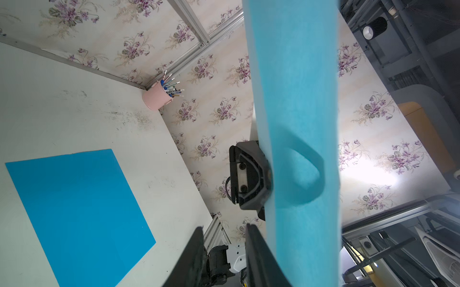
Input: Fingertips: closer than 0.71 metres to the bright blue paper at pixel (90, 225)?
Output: Yes.
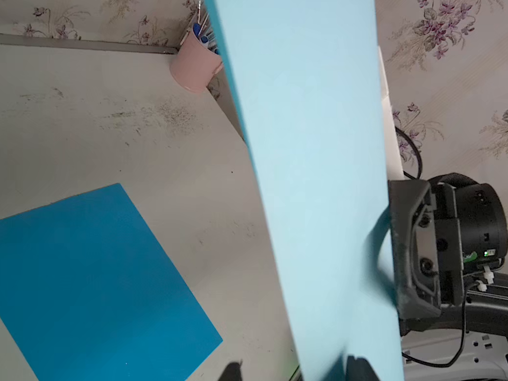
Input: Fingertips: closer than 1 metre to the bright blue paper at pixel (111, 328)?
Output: Yes.
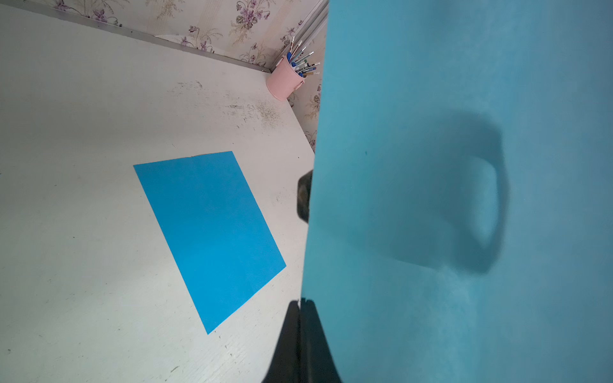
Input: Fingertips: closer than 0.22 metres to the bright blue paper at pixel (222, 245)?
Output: No.
